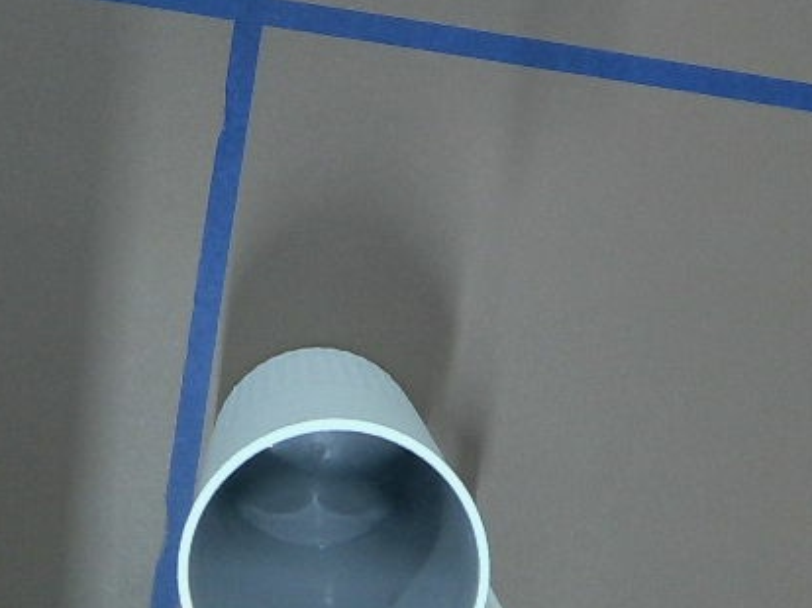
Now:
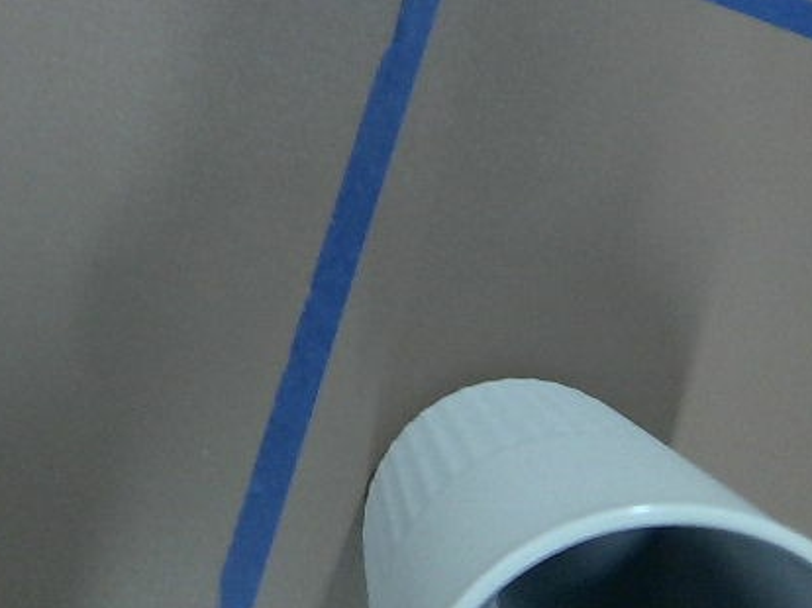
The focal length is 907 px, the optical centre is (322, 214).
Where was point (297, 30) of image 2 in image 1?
[155, 130]
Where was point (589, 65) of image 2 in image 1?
[368, 118]
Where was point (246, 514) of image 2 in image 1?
[176, 457]
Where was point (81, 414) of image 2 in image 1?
[56, 407]
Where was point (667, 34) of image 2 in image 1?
[423, 86]
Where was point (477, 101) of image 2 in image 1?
[290, 157]
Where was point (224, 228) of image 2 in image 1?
[129, 272]
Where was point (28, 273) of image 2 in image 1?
[5, 321]
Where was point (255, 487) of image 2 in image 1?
[179, 439]
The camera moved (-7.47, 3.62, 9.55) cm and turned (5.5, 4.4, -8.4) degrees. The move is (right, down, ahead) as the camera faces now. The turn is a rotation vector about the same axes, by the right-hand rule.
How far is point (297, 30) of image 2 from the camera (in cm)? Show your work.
Same point in image 1: (155, 130)
Lens distortion: small
Without the rotation = (155, 130) rotated by (-5.5, -4.4, 8.4) degrees = (91, 187)
Parallax in x = 91 - 297 = -206 px
Pixels from centre = 91 - 322 = -231 px
Depth = (focal length * move right - pixels from centre * move ahead) / parallax = (907 * (-7.47) - (-231) * 9.55) / (-206) = (-6775.29 - (-2206.05)) / (-206) = -4569.24 / (-206) = 22.2 cm
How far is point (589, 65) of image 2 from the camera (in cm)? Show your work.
Same point in image 1: (368, 118)
Lens distortion: small
Without the rotation = (368, 118) rotated by (-5.5, -4.4, 8.4) degrees = (306, 208)
Parallax in x = 306 - 589 = -283 px
Pixels from centre = 306 - 322 = -16 px
Depth = (focal length * move right - pixels from centre * move ahead) / parallax = (907 * (-7.47) - (-16) * 9.55) / (-283) = (-6775.29 - (-152.8)) / (-283) = -6622.49 / (-283) = 23.4 cm
